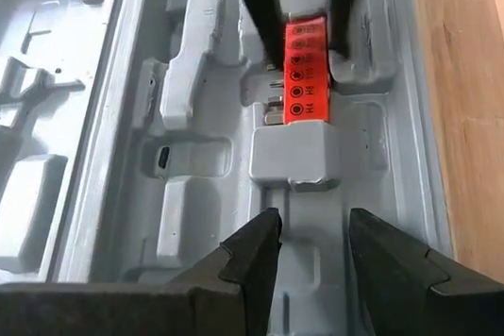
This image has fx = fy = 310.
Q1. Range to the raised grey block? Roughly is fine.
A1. Somewhere near 105 millimeters.

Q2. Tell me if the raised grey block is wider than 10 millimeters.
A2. Yep

